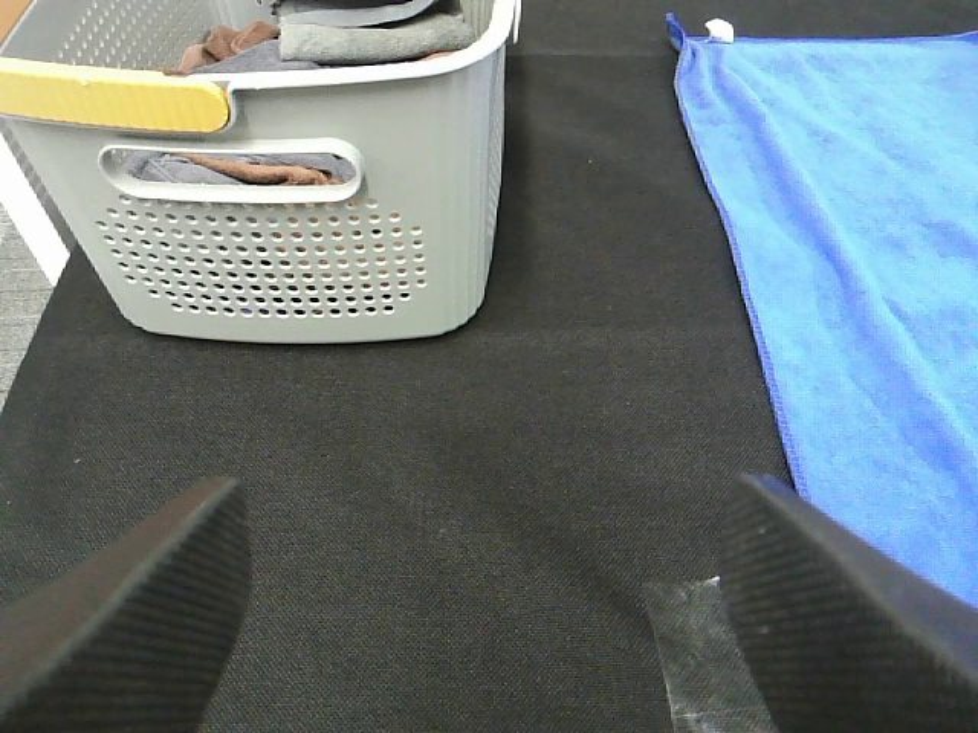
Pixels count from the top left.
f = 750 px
Input: Forward distance along the gripper's pointing direction, fingertips to the yellow strip near x=113, y=95 in centimetres? Digits only.
Output: 23.0
Input: Is the target, the yellow strip near x=113, y=95, left or right of where the fingers are?
Output: left
